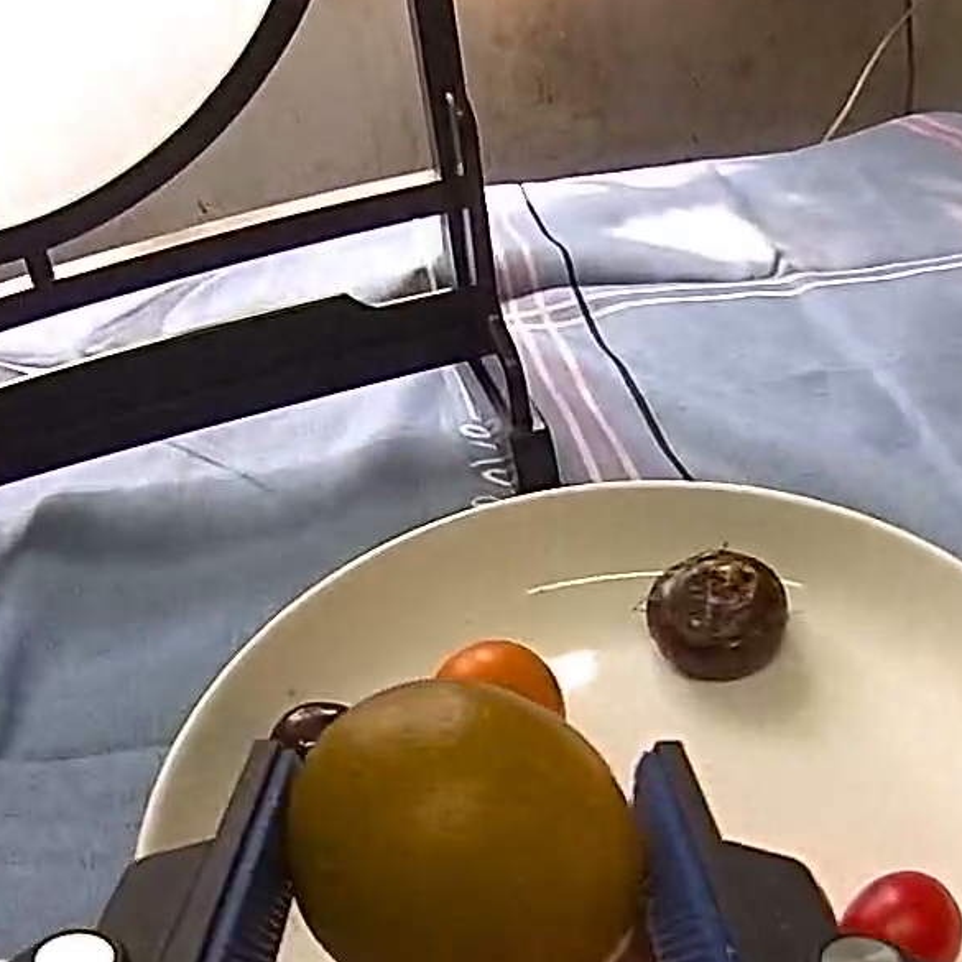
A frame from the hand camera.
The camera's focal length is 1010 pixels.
1. need width of the wrinkled dark fruit at pixel x=711, y=615
[cm] Write numbers in words.
four centimetres
